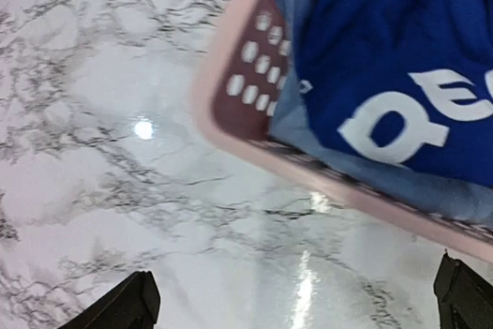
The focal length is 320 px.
- fingertip-to-pink perforated basket @ x=230, y=76 distance: 8cm.
